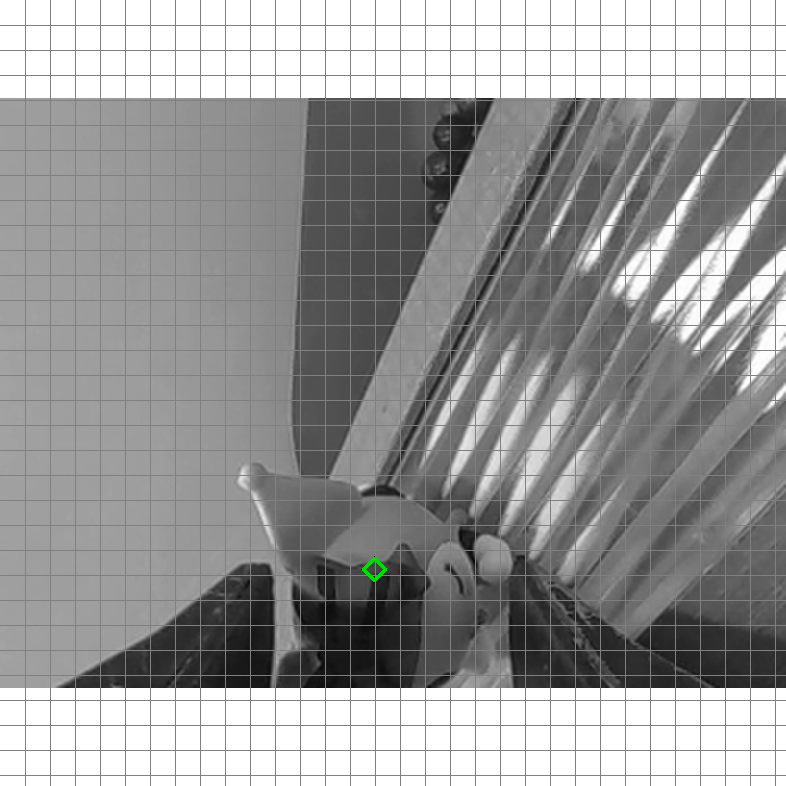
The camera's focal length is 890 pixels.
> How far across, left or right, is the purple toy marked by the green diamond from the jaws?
0.2cm left
